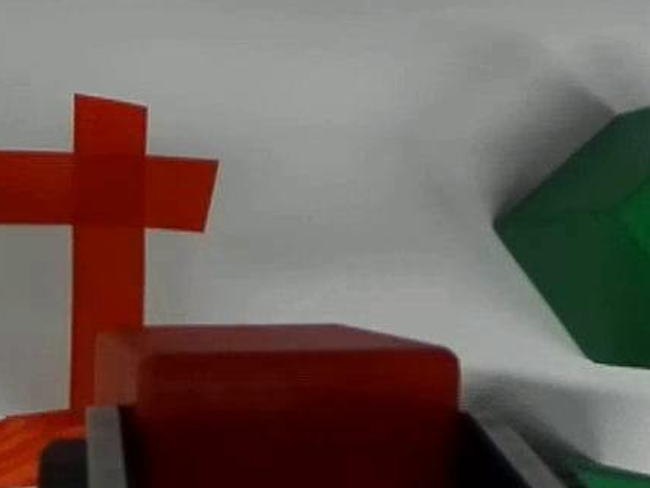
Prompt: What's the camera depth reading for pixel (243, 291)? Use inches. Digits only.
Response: 10.5

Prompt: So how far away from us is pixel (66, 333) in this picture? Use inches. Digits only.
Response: 9.7

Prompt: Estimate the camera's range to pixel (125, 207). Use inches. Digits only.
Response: 10.0

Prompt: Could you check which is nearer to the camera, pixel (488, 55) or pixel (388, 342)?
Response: pixel (388, 342)

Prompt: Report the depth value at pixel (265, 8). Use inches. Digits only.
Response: 10.7

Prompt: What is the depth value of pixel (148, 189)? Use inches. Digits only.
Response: 10.2

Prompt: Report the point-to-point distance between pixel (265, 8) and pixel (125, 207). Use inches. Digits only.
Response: 2.4

